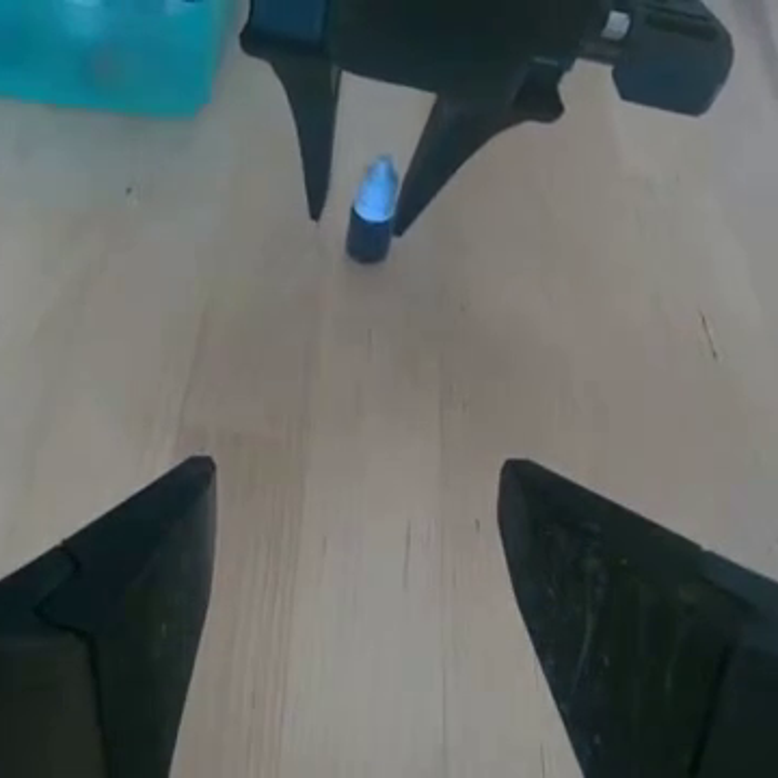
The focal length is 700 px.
**Looking down the gripper's axis, how far ahead of the tips is the bottle at x=372, y=208?**
It's 19.1 cm.

**how much to nudge the hand left or right for the bottle at x=372, y=208**
Looks like 2.0 cm right.

**Vertically, in the tool's frame, how far is it from the tool tip's line to the bottle at x=372, y=208?**
2.3 cm up in the wrist view.

